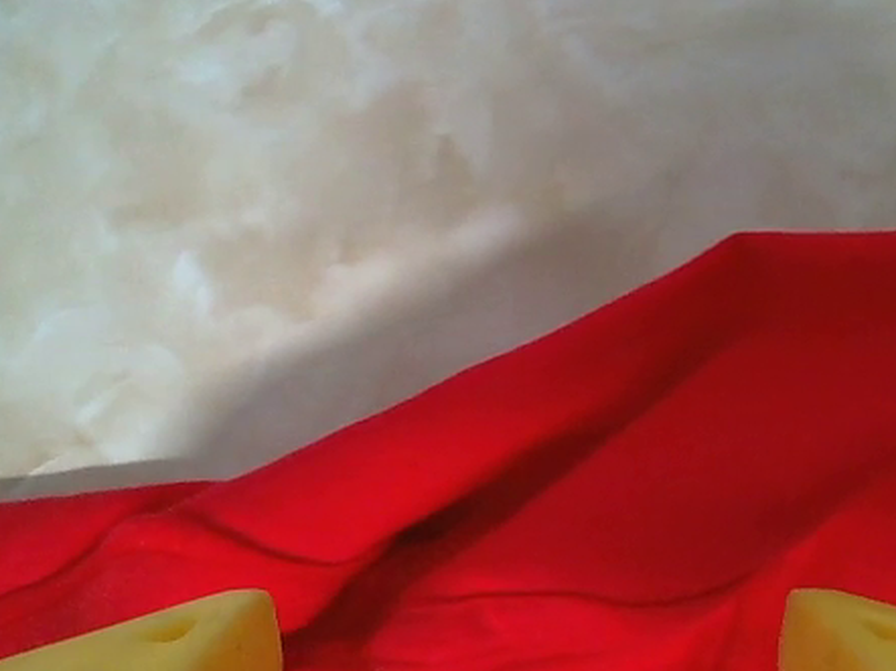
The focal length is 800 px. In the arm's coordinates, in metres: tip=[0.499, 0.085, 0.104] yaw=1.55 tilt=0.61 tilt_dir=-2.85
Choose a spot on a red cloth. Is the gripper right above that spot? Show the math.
Red cloth: at (532, 572)
Going straight down, the gripper lands at: (603, 544)
Offset right in the picture ≈ -0.015 m
Offset up in the picture ≈ -0.006 m
Picture right, in the arm's axes = (cos(yaw), sin(yaw)) = (cos(1.55), sin(1.55)) = (0.021, 1.000)
Picture up, in the arm's axes = (-sin(yaw), cos(yaw)) = (-1.000, 0.021)
Move = offset right · picture right + offset up · picture up = -0.015 · (0.021, 1.000) + (-0.006) · (-1.000, 0.021) = (0.006, -0.015) m
Goal = tip + move = (0.499, 0.085) + (0.006, -0.015) = (0.505, 0.070) m
Length of the move = √(0.006² + (-0.015)²) = 0.016 m
Lined up (within 0.02 m)? 0.016 < 0.02, so yes
